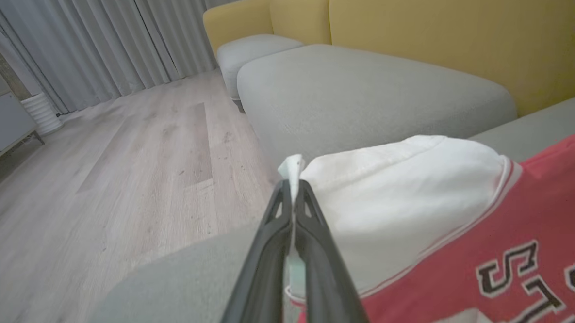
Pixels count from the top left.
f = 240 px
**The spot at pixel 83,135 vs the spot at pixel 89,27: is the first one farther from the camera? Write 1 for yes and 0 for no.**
0

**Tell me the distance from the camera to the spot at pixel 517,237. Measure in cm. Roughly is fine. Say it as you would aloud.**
Sixteen centimetres.

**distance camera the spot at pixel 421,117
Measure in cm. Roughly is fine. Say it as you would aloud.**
Forty-nine centimetres.

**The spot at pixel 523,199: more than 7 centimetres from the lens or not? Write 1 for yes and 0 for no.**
1

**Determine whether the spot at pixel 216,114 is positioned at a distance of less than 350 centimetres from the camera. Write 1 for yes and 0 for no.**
1

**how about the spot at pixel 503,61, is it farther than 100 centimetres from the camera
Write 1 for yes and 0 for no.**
0

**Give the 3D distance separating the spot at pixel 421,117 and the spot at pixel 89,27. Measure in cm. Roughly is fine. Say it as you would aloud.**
Three hundred fifty-four centimetres.

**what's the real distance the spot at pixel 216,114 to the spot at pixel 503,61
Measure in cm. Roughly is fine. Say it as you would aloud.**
One hundred fifty-nine centimetres.

